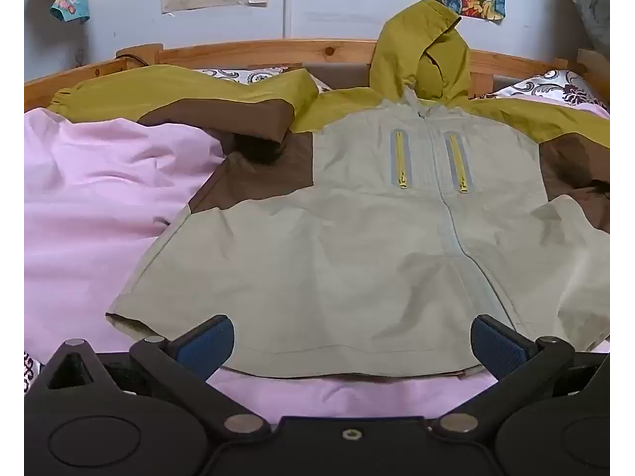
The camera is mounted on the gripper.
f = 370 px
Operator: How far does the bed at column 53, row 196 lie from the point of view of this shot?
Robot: About 27.0 centimeters.
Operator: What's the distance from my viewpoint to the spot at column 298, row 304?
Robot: The camera is 28.2 centimeters from the spot at column 298, row 304.
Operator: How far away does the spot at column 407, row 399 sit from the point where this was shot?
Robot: About 21.2 centimeters.
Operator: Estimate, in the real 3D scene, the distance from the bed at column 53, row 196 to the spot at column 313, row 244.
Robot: 25.5 centimeters or so.
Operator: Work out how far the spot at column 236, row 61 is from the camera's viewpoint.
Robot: I'd say 72.5 centimeters.
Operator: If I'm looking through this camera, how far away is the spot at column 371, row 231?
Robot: About 39.2 centimeters.
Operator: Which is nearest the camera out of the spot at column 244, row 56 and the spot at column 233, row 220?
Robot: Should be the spot at column 233, row 220.
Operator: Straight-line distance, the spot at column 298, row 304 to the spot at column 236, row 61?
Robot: About 64.2 centimeters, straight-line.
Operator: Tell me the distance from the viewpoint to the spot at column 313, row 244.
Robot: Roughly 34.6 centimeters.
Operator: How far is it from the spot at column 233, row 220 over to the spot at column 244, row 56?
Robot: About 51.8 centimeters.
